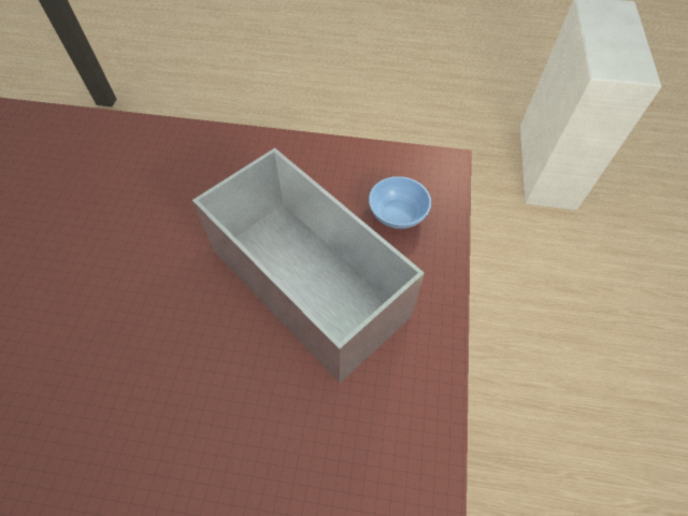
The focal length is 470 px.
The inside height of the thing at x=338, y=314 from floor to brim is 5.1 inches.
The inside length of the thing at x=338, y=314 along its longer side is 11.9 inches.
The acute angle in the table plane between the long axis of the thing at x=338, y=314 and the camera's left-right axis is 47 deg.
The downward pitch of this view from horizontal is 58 deg.
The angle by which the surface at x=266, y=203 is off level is 90 deg.
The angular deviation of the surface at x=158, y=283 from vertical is 90 deg.
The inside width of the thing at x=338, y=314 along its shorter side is 5.6 inches.
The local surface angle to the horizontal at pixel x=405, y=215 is 1 deg.
